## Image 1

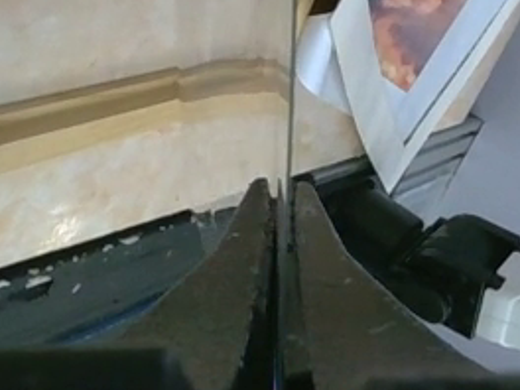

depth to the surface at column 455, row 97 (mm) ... 816
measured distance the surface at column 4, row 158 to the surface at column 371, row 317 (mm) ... 272
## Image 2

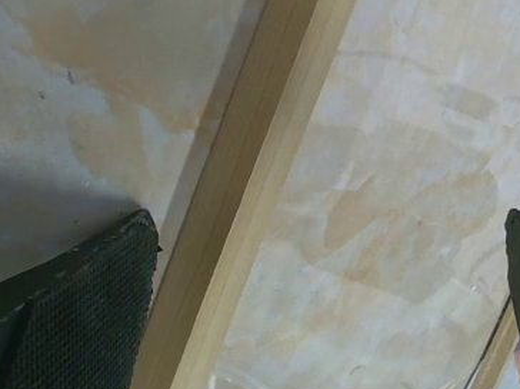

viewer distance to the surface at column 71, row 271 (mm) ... 109
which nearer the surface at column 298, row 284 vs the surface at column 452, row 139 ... surface at column 298, row 284
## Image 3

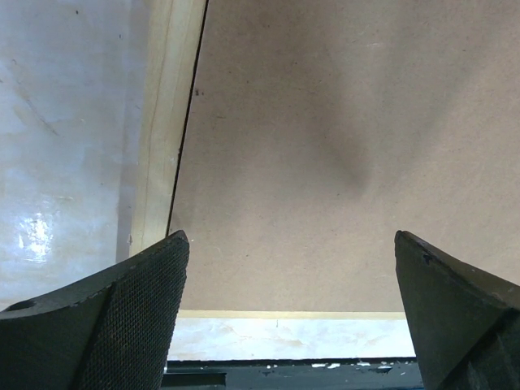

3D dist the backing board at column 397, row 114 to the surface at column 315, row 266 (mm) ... 95
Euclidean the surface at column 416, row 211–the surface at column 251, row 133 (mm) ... 98
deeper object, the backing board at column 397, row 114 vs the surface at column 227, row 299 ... surface at column 227, row 299
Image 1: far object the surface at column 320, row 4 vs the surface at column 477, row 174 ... surface at column 477, row 174
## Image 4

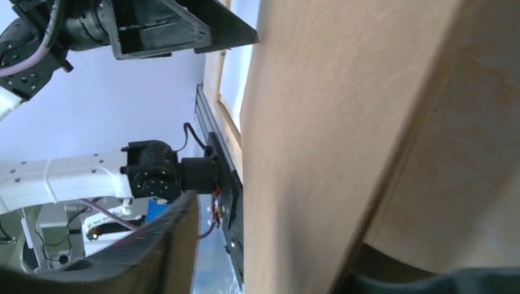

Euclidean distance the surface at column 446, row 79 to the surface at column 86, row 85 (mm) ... 752
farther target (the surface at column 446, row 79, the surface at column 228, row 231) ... surface at column 228, row 231
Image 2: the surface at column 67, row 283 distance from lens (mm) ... 105
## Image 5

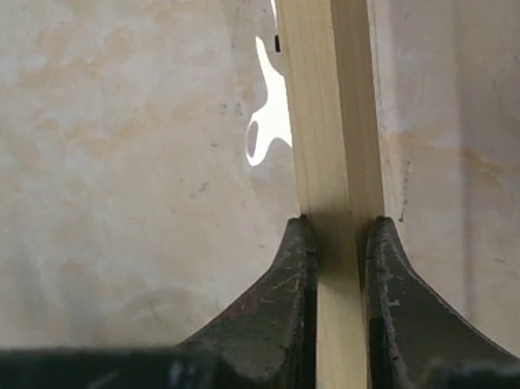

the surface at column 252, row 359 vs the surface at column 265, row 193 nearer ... surface at column 252, row 359
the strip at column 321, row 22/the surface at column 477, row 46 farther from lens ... surface at column 477, row 46
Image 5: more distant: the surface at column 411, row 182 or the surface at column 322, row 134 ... surface at column 411, row 182
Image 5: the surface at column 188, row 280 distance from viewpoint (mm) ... 266
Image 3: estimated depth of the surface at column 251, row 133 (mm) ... 143
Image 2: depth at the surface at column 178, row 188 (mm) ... 159
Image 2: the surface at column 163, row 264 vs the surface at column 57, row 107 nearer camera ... surface at column 57, row 107
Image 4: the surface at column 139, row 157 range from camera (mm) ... 521
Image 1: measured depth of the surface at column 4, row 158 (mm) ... 336
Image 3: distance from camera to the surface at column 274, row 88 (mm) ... 132
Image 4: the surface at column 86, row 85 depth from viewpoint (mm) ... 745
